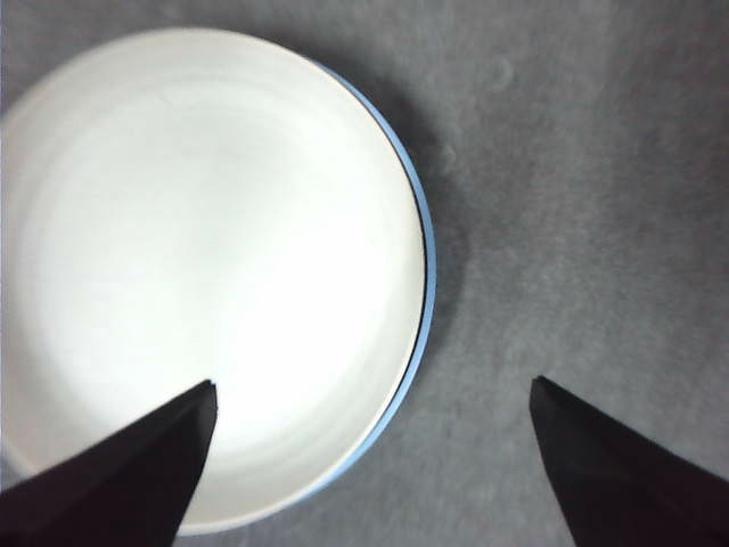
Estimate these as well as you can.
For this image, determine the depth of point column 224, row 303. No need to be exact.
About 9 in

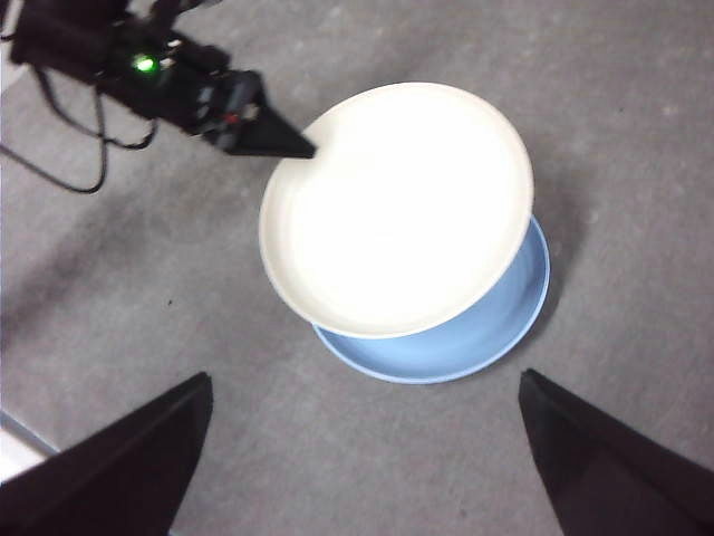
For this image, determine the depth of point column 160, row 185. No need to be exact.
About 22 in

